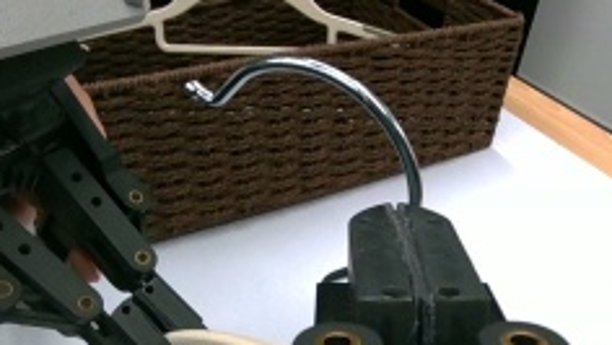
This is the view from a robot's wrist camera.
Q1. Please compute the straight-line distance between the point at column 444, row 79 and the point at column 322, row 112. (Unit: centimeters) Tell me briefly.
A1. I get 10.6 cm.

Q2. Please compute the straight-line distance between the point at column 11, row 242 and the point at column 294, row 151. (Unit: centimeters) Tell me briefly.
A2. I get 25.3 cm.

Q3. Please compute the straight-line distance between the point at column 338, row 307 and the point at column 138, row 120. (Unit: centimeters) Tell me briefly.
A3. I get 28.2 cm.

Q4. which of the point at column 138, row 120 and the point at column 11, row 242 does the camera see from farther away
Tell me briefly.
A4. I think the point at column 138, row 120.

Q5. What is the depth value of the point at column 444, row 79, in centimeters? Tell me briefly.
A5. 43.5 cm or so.

